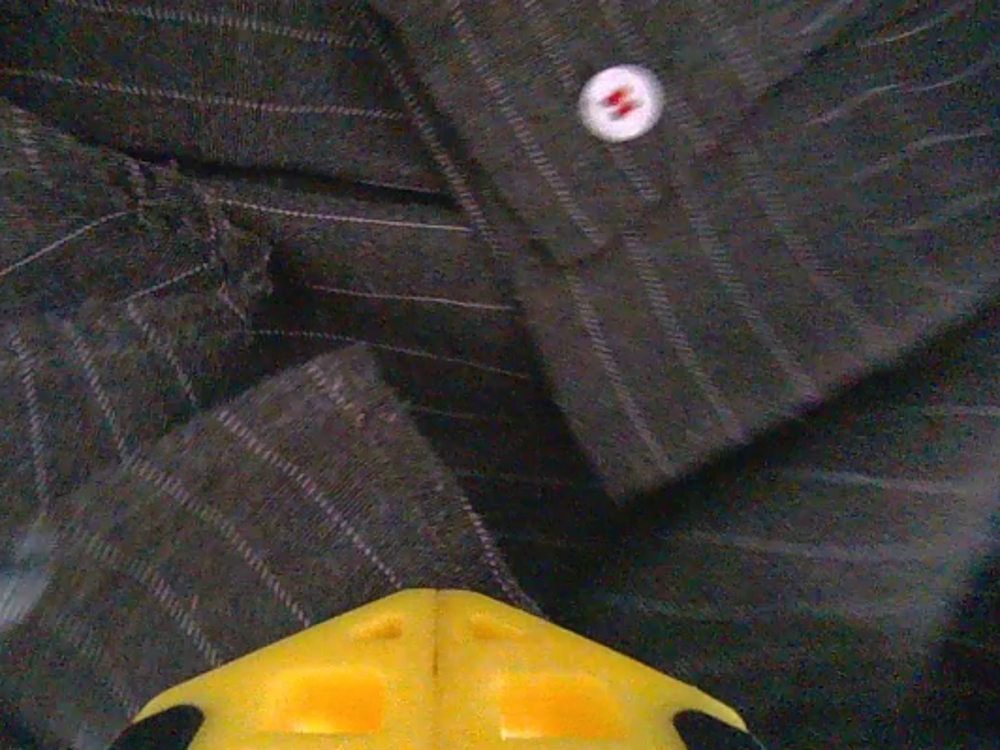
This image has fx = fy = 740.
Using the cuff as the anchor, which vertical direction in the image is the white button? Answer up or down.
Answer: up
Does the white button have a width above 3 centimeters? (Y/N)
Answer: N
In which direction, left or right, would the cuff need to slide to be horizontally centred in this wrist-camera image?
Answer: left
